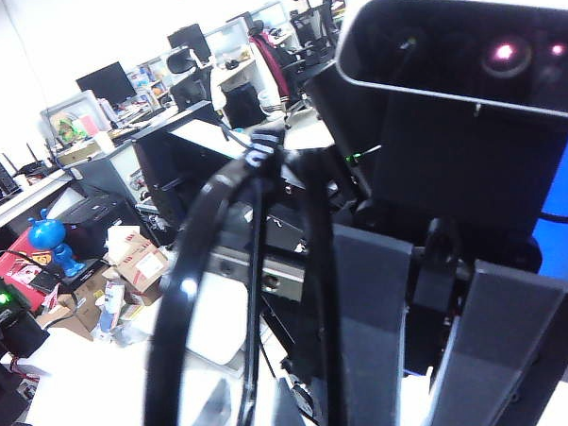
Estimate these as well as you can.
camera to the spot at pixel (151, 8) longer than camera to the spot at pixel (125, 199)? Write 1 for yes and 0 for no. 1
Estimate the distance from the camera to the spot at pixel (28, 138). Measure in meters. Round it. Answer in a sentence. It's roughly 3.1 metres from the lens.
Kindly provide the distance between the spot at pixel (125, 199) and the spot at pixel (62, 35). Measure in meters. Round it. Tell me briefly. About 1.7 metres, straight-line.
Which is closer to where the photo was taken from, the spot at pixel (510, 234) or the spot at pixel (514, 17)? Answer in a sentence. The spot at pixel (514, 17) is in front.
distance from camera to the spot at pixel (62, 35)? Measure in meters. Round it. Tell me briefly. About 3.4 metres.
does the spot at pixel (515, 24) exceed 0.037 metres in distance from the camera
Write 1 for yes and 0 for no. 1
